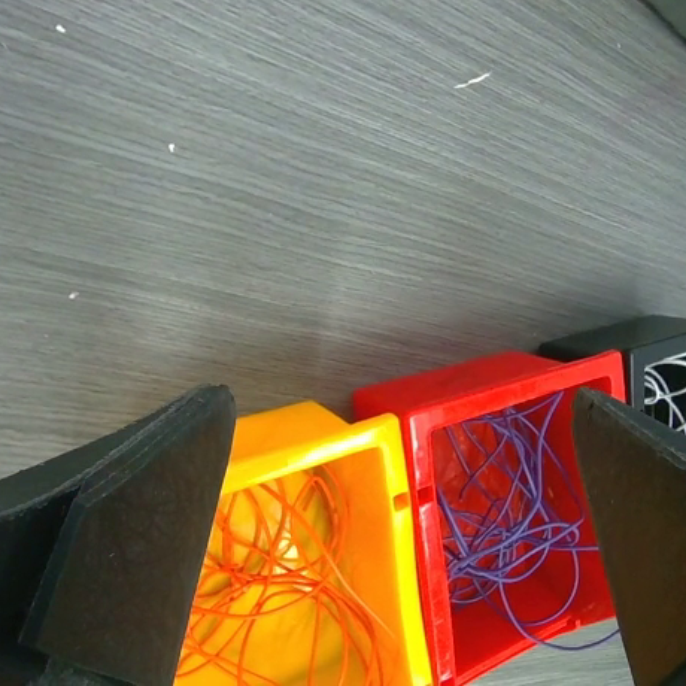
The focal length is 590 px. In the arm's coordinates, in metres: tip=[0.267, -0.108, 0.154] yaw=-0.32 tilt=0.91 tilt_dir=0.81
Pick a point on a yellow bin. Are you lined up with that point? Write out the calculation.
Yellow bin: at (299, 644)
Going straight down, the gripper lands at: (256, 348)
Gap right in the picture: about 0.018 m
Gap up in the picture: about -0.152 m
Picture right, in the arm's axes = (cos(yaw), sin(yaw)) = (cos(-0.32), sin(-0.32)) = (0.949, -0.315)
Picture up, in the arm's axes = (-sin(yaw), cos(yaw)) = (0.315, 0.949)
Move = gap right * picture right + gap up * picture up = 0.018 * (0.949, -0.315) + (-0.152) * (0.315, 0.949) = (-0.031, -0.150) m
Goal = tip + move = (0.267, -0.108) + (-0.031, -0.150) = (0.236, -0.258) m
Distance to move = sqrt((-0.031)^2 + (-0.150)^2) = 0.153 m
Lined up (within 0.02 m)? 0.153 >= 0.02, so no
